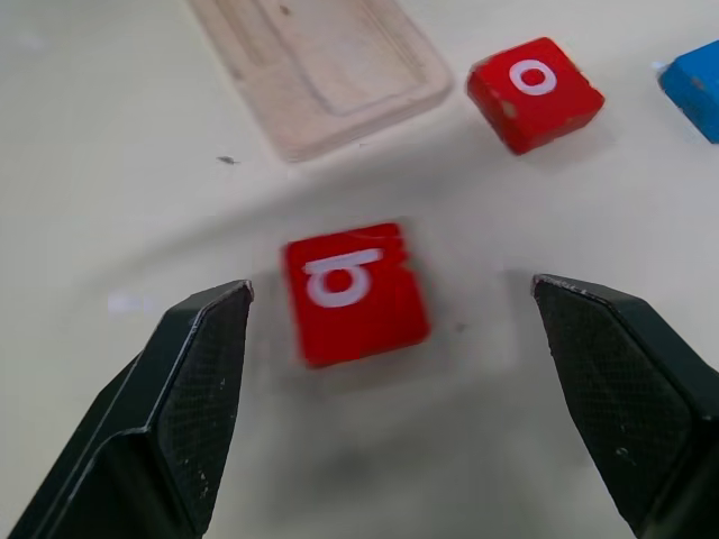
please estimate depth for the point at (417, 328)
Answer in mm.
100mm.

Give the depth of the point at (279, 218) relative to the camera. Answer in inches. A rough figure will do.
5in.

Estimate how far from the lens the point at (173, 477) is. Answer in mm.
61mm.

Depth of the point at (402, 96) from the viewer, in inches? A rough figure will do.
5in.

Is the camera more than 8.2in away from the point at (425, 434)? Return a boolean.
False

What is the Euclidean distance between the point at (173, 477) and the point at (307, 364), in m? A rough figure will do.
0.04m.

